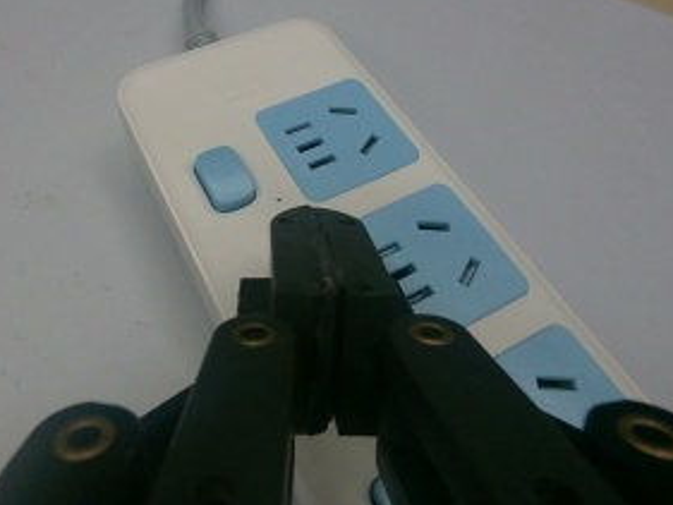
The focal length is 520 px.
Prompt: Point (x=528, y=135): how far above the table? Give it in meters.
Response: 0.000 m.

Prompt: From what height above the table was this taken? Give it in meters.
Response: 0.135 m.

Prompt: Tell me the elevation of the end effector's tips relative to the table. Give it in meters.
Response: 0.036 m.

